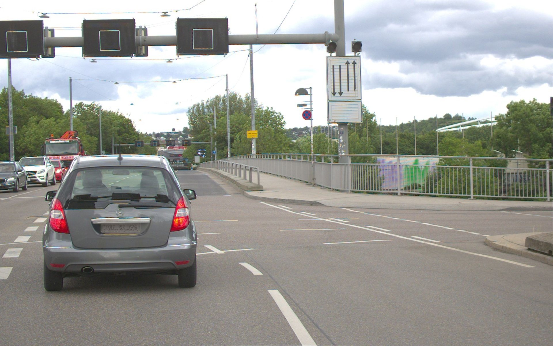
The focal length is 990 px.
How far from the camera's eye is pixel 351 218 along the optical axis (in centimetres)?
2481

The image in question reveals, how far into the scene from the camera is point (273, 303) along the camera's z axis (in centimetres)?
1042

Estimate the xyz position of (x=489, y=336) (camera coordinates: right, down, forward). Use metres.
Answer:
(1.86, 1.43, 8.54)

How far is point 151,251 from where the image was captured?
34.8ft

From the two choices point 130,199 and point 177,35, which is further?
point 177,35

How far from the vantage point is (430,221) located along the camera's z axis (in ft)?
76.1

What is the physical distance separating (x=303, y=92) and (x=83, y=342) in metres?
27.8

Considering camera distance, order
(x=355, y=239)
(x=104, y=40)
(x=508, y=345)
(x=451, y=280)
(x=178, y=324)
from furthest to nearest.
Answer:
(x=104, y=40) > (x=355, y=239) > (x=451, y=280) > (x=178, y=324) > (x=508, y=345)

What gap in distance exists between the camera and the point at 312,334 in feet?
28.2

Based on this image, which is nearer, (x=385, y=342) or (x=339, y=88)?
(x=385, y=342)

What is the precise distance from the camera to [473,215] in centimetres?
2537

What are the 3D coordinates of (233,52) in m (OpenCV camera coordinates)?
(-1.49, -4.15, 35.40)

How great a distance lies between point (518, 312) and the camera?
9.82 meters

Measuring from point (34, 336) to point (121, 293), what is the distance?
2718 millimetres

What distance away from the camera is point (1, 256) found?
15.6 m

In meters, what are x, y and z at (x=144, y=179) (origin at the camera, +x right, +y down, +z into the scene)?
(-1.39, 0.10, 10.57)

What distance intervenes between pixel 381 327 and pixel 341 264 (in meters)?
5.16

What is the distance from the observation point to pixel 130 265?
10.5m

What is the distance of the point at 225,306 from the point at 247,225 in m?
12.0

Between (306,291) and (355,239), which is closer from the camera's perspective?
(306,291)

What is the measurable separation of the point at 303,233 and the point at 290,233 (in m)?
0.27

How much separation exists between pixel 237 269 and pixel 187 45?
21.9 metres

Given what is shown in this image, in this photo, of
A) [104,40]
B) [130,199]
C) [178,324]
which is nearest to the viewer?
[178,324]
